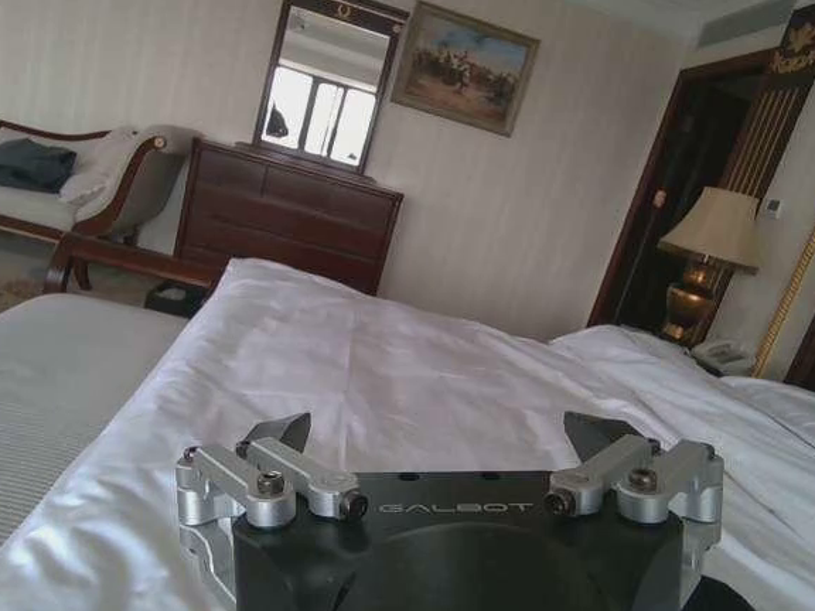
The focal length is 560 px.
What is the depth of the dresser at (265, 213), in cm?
304.7
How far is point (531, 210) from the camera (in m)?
3.724
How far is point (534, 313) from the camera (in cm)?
390.6
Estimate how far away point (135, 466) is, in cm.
64.5
